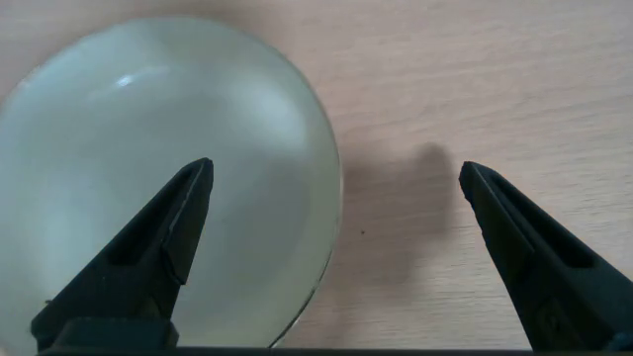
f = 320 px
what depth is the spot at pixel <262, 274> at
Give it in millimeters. Approximately 157 mm
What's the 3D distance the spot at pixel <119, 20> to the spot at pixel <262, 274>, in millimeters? Approximately 172 mm
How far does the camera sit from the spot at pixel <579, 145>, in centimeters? Approximately 16.7 cm
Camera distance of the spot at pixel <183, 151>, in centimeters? Approximately 17.5 cm
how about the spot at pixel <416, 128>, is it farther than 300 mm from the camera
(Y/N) N
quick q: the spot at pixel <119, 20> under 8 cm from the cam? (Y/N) N
